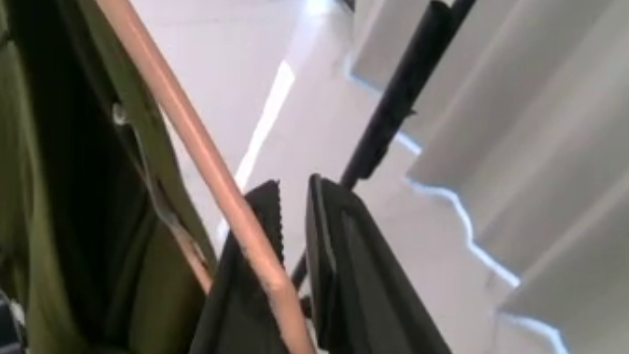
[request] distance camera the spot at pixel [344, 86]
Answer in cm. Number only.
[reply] 180
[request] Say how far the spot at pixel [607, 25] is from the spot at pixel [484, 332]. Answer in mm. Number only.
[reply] 672
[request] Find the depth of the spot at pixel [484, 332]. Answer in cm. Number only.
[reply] 137
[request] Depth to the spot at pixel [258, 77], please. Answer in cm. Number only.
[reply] 172
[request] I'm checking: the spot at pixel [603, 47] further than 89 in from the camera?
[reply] no
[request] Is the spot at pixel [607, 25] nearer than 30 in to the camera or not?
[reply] no
